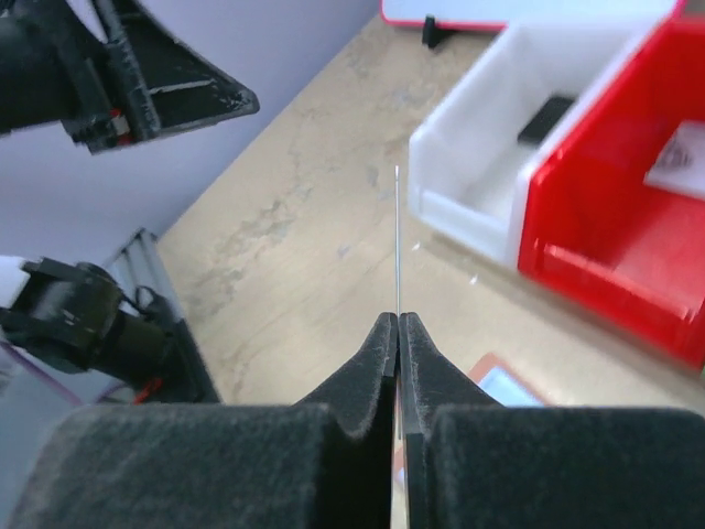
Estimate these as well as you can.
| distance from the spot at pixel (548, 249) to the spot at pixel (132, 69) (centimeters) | 25 |
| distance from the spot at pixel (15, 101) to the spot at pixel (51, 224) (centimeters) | 51 |
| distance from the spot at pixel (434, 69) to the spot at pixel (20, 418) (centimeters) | 69 |
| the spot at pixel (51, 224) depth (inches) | 28 |
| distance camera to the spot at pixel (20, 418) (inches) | 26 |
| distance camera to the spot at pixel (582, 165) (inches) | 11 |
